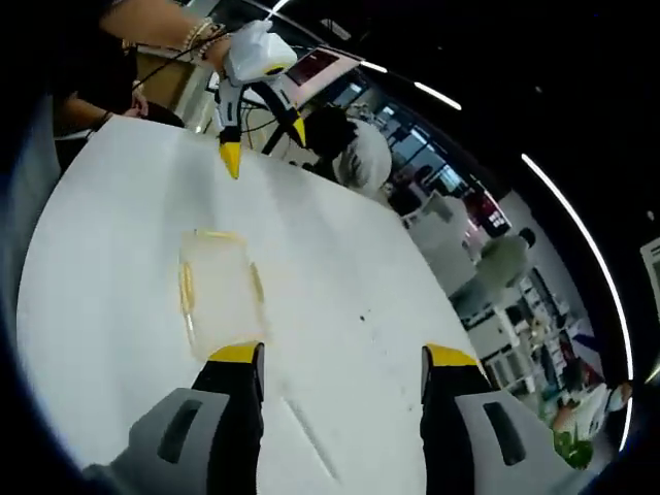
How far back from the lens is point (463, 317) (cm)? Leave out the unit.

214

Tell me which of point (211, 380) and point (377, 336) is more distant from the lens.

point (377, 336)

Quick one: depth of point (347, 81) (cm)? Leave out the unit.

431

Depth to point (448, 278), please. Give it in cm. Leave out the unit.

117

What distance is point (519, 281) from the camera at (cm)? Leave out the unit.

172

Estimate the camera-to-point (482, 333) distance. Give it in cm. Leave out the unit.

212

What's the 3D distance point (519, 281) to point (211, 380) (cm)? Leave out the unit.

258

